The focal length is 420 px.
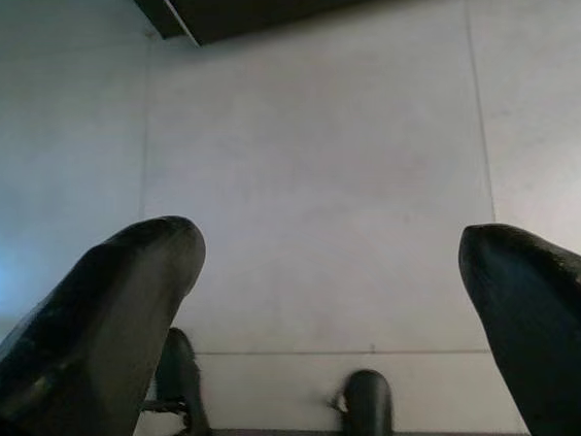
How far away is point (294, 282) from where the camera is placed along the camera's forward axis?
2.203ft

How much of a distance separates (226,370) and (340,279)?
0.768ft

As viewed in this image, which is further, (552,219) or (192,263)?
(552,219)

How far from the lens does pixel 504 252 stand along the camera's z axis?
0.08 meters

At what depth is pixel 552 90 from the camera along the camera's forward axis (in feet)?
2.10

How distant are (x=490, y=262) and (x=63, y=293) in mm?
81

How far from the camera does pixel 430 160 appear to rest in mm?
662

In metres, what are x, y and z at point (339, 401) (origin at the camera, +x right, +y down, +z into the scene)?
(0.073, 0.273, 0.629)

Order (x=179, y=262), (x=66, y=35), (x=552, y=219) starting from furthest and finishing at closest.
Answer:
(x=66, y=35) > (x=552, y=219) > (x=179, y=262)

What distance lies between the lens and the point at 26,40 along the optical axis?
870 mm

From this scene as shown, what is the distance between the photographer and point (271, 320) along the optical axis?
668 mm

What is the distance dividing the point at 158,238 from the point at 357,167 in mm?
616

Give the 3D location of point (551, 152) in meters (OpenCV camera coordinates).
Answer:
(0.395, -0.100, 0.627)

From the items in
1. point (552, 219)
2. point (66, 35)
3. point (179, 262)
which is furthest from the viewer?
point (66, 35)

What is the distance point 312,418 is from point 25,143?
2.433ft

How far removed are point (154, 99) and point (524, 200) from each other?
2.153 ft

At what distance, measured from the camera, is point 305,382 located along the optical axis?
0.64m

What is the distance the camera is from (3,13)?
886 mm

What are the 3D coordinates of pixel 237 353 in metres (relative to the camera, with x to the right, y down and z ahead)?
(-0.085, 0.215, 0.673)

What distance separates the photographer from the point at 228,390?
67.4 cm

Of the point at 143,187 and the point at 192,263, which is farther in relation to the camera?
the point at 143,187

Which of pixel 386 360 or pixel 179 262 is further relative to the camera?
pixel 386 360

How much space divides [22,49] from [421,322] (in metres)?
0.94
